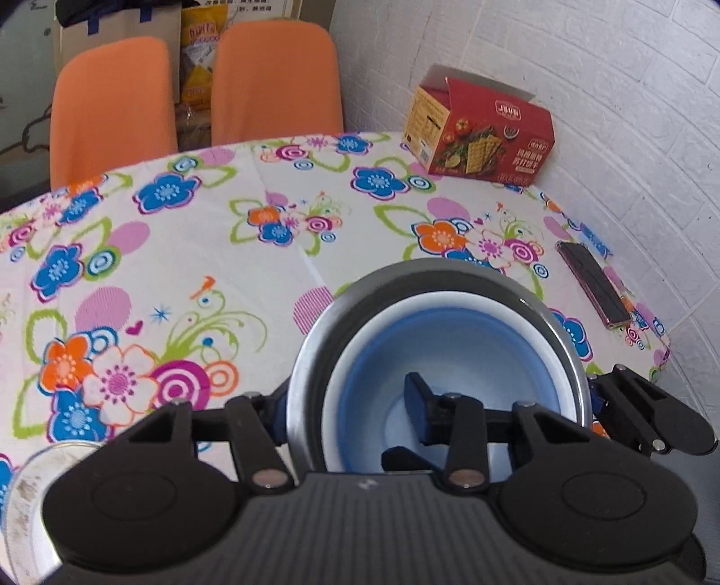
### Camera-to-point at (283, 155) range?
[1] 0.443 metres
[2] 1.443 metres
[3] 0.800 metres
1

### How far away from the viewer does the point at (168, 251) sit?
[1] 0.068 metres
[2] 0.141 metres
[3] 0.292 metres
[4] 0.033 metres
3

### i need the depth for the point at (211, 288)
[1] 0.280 metres
[2] 0.562 metres
[3] 0.139 metres
1

